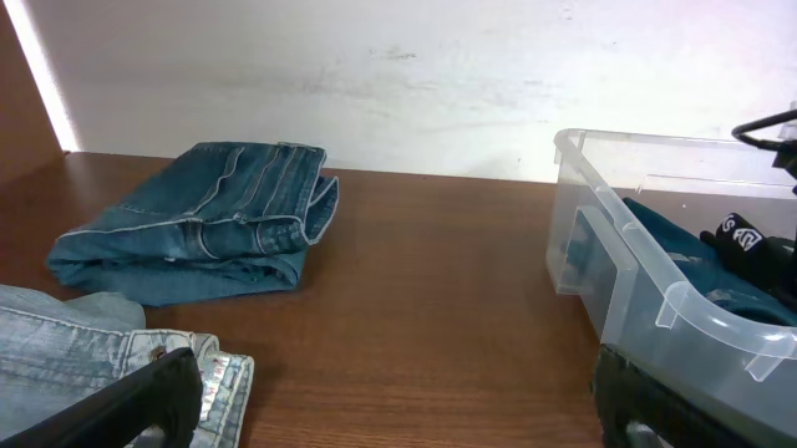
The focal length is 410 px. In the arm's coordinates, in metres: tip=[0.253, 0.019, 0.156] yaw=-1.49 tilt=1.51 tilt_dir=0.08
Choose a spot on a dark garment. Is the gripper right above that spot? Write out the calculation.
Dark garment: at (726, 290)
Going straight down, the gripper lands: below the image
Gap right in the image ≈ 0.252 m
Gap up in the image ≈ 0.170 m
Image right, in the arm's axes = (cos(yaw), sin(yaw)) = (cos(-1.49), sin(-1.49)) = (0.081, -0.997)
Image up, in the arm's axes = (-sin(yaw), cos(yaw)) = (0.997, 0.081)
Move = gap right × image right + gap up × image up = 0.252 × (0.081, -0.997) + 0.170 × (0.997, 0.081) = (0.190, -0.237) m
Goal = tip + move = (0.253, 0.019) + (0.190, -0.237) = (0.443, -0.218) m
Distance to move = √(0.190² + (-0.237)²) = 0.304 m
Lined up (within 0.02 m)? 0.304 ≥ 0.02, so no
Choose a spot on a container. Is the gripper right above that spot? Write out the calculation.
Container: at (726, 355)
Going straight down, the gripper lands: below the image
Gap right in the image ≈ 0.146 m
Gap up in the image ≈ 0.056 m
Image right, in the arm's axes = (cos(yaw), sin(yaw)) = (cos(-1.49), sin(-1.49)) = (0.081, -0.997)
Image up, in the arm's axes = (-sin(yaw), cos(yaw)) = (0.997, 0.081)
Move = gap right × image right + gap up × image up = 0.146 × (0.081, -0.997) + 0.056 × (0.997, 0.081) = (0.068, -0.141) m
Goal = tip + move = (0.253, 0.019) + (0.068, -0.141) = (0.321, -0.122) m
Distance to move = √(0.068² + (-0.141)²) = 0.157 m
Lined up (within 0.02 m)? 0.157 ≥ 0.02, so no
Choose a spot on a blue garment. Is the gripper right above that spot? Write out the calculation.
Blue garment: at (208, 234)
Going straight down, the gripper lands: below the image
Gap right in the image ≈ -0.158 m
Gap up in the image ≈ 0.230 m
Image right, in the arm's axes = (cos(yaw), sin(yaw)) = (cos(-1.49), sin(-1.49)) = (0.081, -0.997)
Image up, in the arm's axes = (-sin(yaw), cos(yaw)) = (0.997, 0.081)
Move = gap right × image right + gap up × image up = -0.158 × (0.081, -0.997) + 0.230 × (0.997, 0.081) = (0.217, 0.176) m
Goal = tip + move = (0.253, 0.019) + (0.217, 0.176) = (0.470, 0.195) m
Distance to move = √(0.217² + 0.176²) = 0.279 m
Lined up (within 0.02 m)? 0.279 ≥ 0.02, so no
